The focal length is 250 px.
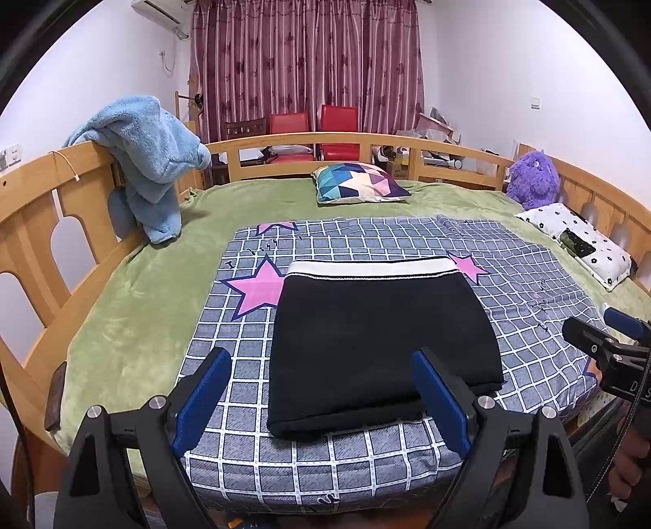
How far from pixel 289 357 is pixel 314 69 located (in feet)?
8.623

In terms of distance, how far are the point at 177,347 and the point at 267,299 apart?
19.0cm

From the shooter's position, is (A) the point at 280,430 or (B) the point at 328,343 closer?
(A) the point at 280,430

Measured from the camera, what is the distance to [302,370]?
28.8 cm

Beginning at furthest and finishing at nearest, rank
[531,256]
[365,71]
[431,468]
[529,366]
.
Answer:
[365,71]
[531,256]
[529,366]
[431,468]

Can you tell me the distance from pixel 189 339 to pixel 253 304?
13.4 centimetres

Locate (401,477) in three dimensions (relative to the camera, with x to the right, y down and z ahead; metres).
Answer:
(0.091, 0.223, 0.212)

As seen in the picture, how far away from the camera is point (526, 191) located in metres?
1.040

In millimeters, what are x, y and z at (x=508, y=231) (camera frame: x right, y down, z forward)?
(720, -198, 755)

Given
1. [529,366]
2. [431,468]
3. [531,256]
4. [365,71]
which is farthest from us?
[365,71]

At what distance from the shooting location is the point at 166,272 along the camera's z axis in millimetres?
546

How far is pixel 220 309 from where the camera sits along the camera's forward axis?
44.0 cm

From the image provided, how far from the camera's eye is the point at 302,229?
0.702 meters

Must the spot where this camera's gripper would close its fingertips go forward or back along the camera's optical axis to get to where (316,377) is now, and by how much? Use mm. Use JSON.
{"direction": "forward", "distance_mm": 148}

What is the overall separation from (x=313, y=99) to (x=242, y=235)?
6.777ft

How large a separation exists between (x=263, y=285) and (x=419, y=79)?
2.866m

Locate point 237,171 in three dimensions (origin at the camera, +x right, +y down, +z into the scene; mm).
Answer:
(-425, -560, 1126)

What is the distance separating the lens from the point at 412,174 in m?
1.205

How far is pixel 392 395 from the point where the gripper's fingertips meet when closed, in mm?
173

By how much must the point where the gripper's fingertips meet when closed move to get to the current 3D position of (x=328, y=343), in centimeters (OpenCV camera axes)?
(0.9, 4.4, 19.1)

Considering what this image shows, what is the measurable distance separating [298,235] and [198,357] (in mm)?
421

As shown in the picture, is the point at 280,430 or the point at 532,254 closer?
the point at 280,430

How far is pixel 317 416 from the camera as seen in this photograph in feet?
0.775

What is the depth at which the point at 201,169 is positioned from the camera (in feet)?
2.349

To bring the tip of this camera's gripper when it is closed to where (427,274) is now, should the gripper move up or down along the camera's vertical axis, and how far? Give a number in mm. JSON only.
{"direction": "up", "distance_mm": 50}

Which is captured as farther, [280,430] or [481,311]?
[481,311]

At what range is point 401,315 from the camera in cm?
35.3
